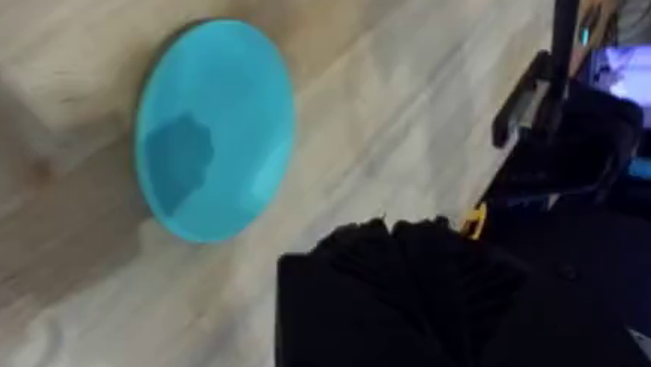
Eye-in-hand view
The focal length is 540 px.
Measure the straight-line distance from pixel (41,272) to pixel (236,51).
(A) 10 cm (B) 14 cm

B

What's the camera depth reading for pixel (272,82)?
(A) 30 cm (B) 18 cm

A

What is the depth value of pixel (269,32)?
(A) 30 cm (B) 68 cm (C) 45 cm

A

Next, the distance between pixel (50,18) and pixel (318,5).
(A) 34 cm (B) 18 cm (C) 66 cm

B

